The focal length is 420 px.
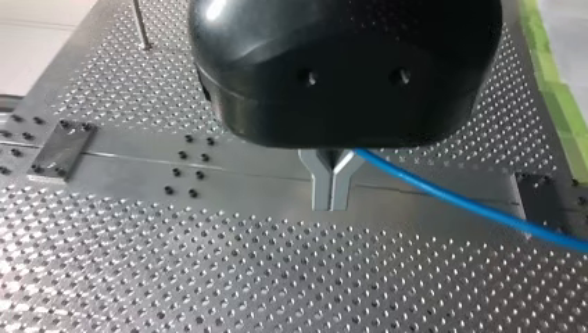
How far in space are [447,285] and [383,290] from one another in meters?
0.073

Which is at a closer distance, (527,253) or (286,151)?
(527,253)

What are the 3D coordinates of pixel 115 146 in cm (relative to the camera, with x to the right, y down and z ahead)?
(-24.6, -4.5, 56.8)

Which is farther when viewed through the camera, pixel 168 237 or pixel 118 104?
pixel 118 104

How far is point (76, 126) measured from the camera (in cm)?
58.0

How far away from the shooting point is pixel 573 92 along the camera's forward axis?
0.692m

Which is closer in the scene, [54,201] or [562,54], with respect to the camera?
[54,201]

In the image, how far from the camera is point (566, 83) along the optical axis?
703 millimetres

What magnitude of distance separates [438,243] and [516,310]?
10.5 cm

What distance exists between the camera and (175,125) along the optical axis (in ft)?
1.961

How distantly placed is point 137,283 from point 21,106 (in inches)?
13.66

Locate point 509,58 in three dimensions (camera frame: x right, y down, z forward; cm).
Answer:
(36.8, -21.1, 73.8)

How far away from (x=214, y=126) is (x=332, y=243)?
9.58 inches

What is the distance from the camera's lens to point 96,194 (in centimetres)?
51.9

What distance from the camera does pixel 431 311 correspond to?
1.490ft

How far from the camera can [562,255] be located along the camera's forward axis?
1.640 ft

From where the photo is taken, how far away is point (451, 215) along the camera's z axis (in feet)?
1.733
